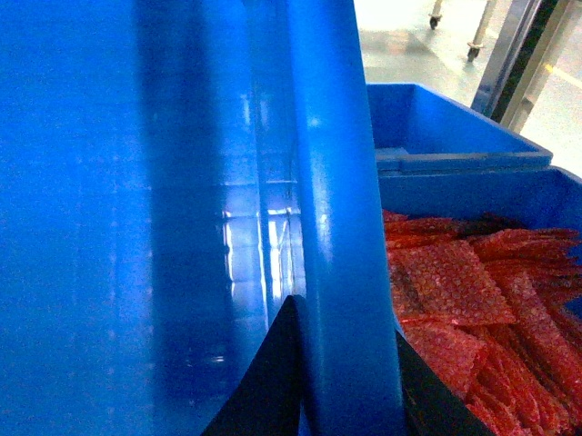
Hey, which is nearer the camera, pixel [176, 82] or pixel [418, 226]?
Should be pixel [176, 82].
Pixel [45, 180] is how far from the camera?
215 millimetres or so.
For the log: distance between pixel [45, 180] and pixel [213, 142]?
The distance is about 101 millimetres.
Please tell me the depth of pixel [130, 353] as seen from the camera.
Its depth is about 199 millimetres.
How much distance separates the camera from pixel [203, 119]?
Roughly 222 millimetres from the viewpoint.
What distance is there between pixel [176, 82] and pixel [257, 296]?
It's about 141 millimetres.
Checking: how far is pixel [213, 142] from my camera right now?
Roughly 224 millimetres.
